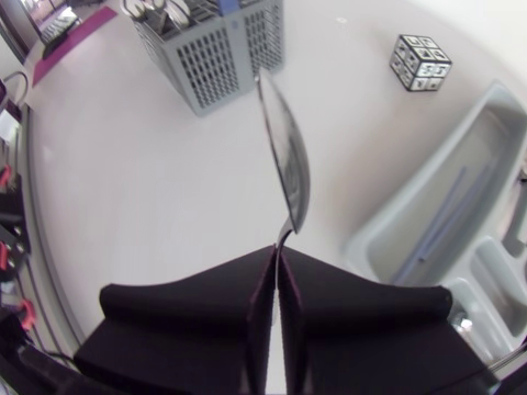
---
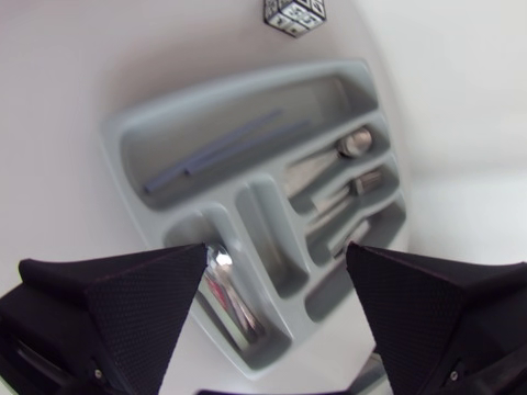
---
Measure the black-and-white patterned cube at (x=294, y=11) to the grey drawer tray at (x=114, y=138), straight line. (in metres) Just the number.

0.255

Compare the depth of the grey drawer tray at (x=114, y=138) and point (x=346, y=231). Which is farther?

point (x=346, y=231)

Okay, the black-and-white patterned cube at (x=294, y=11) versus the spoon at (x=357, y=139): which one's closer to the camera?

black-and-white patterned cube

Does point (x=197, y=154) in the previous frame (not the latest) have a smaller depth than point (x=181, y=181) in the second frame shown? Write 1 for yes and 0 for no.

0

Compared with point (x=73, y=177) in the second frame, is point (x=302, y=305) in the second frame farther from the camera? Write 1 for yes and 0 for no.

1

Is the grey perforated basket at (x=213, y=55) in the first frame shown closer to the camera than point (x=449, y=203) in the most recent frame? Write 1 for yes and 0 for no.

1

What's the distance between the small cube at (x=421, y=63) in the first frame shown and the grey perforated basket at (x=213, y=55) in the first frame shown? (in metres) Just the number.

0.250

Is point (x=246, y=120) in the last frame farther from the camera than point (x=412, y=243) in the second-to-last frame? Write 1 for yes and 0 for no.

1

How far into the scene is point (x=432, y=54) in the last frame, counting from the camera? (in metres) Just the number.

0.401

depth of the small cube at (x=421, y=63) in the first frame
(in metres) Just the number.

0.232

